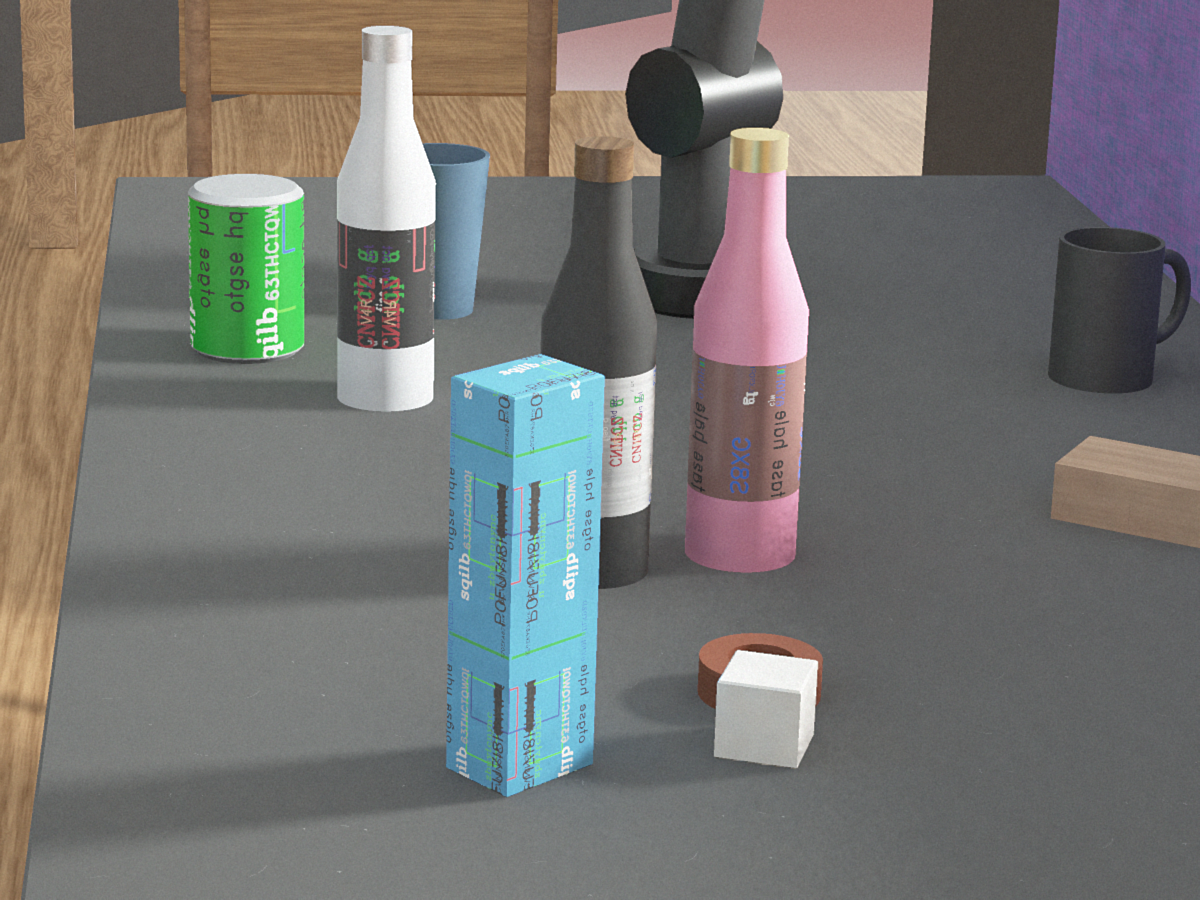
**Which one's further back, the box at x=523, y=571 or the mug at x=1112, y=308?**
The mug is further away.

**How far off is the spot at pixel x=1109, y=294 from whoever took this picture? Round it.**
About 1.8 meters.

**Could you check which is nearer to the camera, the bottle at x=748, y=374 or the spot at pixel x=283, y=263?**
The bottle at x=748, y=374 is closest.

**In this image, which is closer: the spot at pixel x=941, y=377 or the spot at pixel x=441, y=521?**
It's the spot at pixel x=441, y=521.

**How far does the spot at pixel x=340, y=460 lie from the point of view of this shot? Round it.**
It's roughly 1.7 meters from the lens.

